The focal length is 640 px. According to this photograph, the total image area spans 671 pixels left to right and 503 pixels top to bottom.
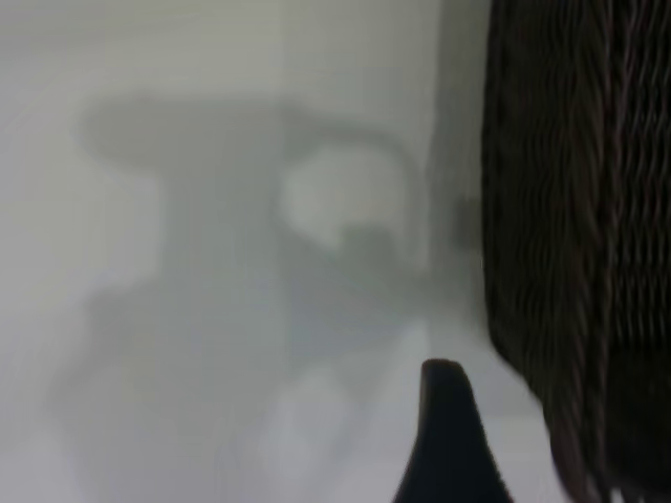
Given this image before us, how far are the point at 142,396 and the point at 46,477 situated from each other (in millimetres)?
52

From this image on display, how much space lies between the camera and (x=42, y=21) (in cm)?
26.4

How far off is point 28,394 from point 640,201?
0.935ft

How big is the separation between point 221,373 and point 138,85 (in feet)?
0.427

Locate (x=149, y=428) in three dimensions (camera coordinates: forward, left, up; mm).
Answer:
(287, 86, -75)

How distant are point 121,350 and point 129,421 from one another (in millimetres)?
32

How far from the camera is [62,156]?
27.0cm

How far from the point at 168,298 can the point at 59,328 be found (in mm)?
46

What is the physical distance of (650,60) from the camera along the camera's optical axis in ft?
0.964

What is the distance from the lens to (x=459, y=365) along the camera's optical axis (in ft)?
1.017

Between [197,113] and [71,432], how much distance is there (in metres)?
0.149

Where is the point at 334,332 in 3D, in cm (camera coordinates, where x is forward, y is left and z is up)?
(29.9, 0.4, -3.4)

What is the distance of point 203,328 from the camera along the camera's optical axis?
0.287 m

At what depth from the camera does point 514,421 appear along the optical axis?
1.052ft

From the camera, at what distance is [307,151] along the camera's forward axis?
28.8 cm

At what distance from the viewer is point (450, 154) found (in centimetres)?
30.0

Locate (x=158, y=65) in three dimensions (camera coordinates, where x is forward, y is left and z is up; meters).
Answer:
(0.273, 0.078, 0.082)

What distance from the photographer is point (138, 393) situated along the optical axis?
285 millimetres
